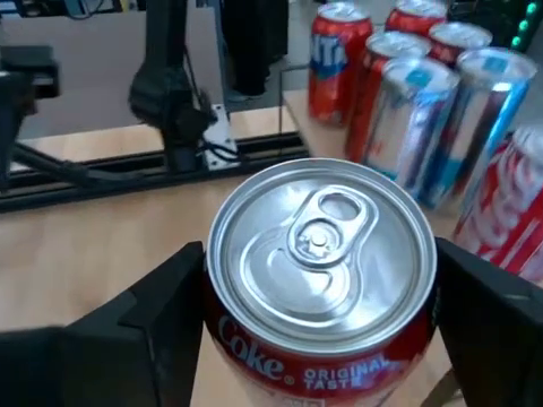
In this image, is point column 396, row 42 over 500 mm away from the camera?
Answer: Nope
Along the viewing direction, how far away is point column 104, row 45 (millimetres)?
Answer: Close to 1614 mm.
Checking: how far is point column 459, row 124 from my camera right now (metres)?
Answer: I'd estimate 0.276 m.
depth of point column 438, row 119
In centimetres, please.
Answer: Maybe 25.5 cm.
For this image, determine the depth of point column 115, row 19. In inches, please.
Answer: It's 61.4 in away.
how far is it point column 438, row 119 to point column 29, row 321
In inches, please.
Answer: Estimated: 18.5 in.
